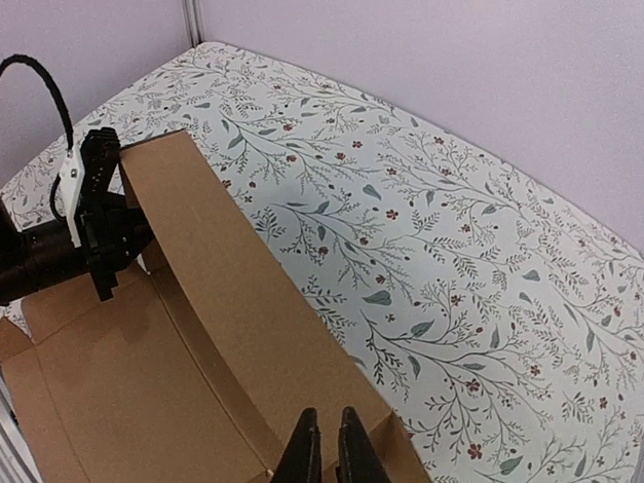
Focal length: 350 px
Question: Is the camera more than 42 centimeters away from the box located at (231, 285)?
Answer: No

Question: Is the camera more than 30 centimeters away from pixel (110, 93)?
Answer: Yes

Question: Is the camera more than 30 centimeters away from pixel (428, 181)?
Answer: Yes

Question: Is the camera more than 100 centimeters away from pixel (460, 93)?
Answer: No

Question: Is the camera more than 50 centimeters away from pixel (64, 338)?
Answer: No

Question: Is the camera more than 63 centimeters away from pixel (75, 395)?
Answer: No

